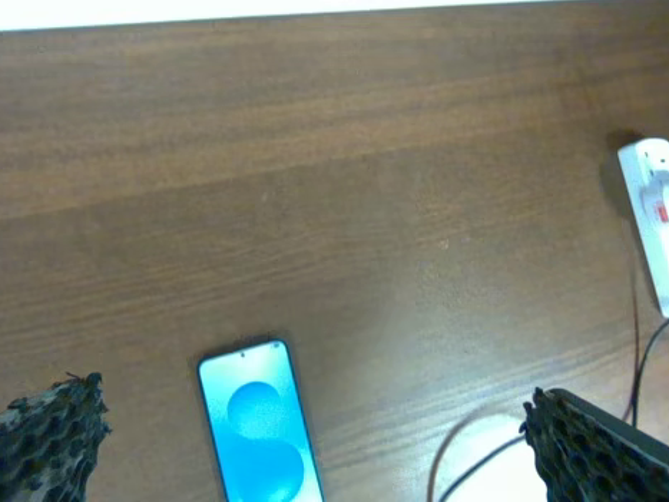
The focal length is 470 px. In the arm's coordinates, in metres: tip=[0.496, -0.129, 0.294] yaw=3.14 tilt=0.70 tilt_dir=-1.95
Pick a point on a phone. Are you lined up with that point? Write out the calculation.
Phone: at (264, 453)
Going straight down, the gripper lands at: (211, 352)
Offset right in the image ~ 0.045 m
Offset up in the image ~ -0.080 m
Image right, in the arm's axes = (cos(yaw), sin(yaw)) = (cos(3.14), sin(3.14)) = (-1.000, 0.002)
Image up, in the arm's axes = (-sin(yaw), cos(yaw)) = (-0.002, -1.000)
Move = offset right * image right + offset up * image up = 0.045 * (-1.000, 0.002) + (-0.080) * (-0.002, -1.000) = (-0.045, 0.080) m
Target = tip + move = (0.496, -0.129) + (-0.045, 0.080) = (0.451, -0.049) m
Distance to move = sqrt((-0.045)**2 + 0.080**2) = 0.092 m
Lined up (within 0.02 m)? 0.092 >= 0.02, so no
